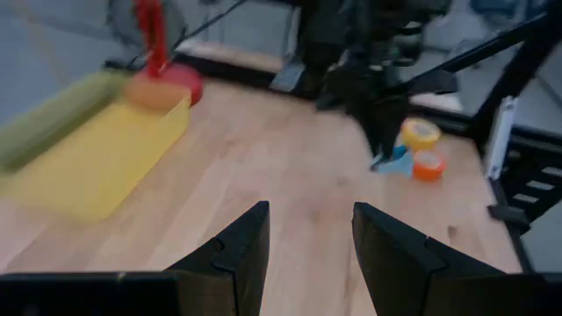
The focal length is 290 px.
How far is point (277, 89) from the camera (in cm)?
62.8
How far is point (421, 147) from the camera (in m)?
0.501
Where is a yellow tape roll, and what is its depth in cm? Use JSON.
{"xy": [420, 131], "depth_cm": 50.9}
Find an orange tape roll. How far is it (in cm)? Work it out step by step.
Location: (430, 165)
Edges: (414, 165), (445, 166)
Apparent span = √((445 − 414)² + (166 − 165)²) = 31 px
Real span ≈ 5.5 cm
Distance from the camera = focal length × real span ÷ apparent span = 290 × 5.5 ÷ 31 = 51.5 cm
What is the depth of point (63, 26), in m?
2.838
